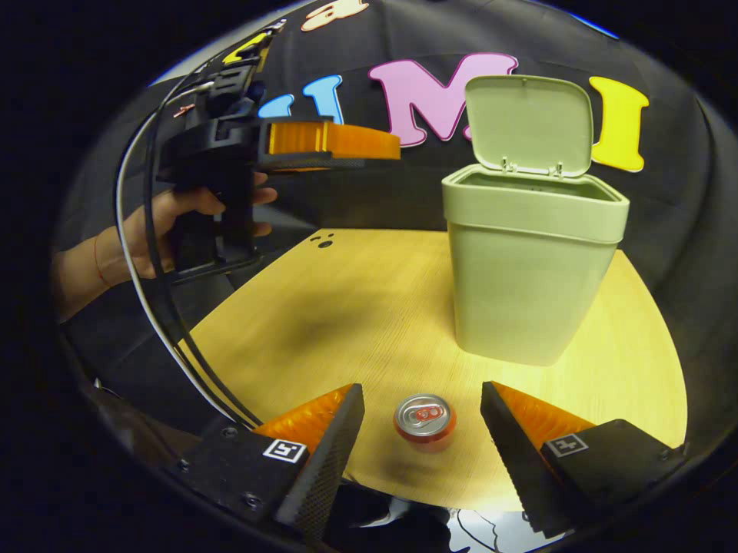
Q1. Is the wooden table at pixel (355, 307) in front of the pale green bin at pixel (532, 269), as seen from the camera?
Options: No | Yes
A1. No

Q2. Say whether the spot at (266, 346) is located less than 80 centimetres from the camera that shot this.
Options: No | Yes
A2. Yes

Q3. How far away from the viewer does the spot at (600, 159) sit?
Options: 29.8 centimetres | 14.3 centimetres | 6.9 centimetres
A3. 29.8 centimetres

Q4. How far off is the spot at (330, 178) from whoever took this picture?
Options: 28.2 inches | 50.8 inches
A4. 28.2 inches

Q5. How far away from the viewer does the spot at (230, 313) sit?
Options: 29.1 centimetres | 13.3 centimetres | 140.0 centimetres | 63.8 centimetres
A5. 63.8 centimetres

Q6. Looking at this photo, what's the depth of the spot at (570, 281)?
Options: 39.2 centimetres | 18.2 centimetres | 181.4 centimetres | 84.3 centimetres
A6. 18.2 centimetres

